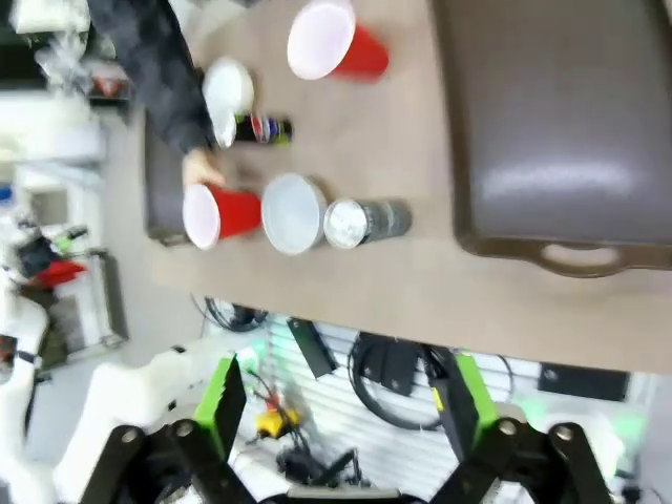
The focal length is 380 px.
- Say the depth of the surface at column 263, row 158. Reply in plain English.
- The estimated depth of the surface at column 263, row 158 from the camera is 61.5 cm.
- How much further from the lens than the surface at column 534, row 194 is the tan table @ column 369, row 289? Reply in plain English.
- From the viewpoint, the tan table @ column 369, row 289 is farther than the surface at column 534, row 194 by approximately 15.7 cm.
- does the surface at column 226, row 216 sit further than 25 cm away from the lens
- yes
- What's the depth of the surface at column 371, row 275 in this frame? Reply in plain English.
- The surface at column 371, row 275 sits 52.2 cm from the camera.
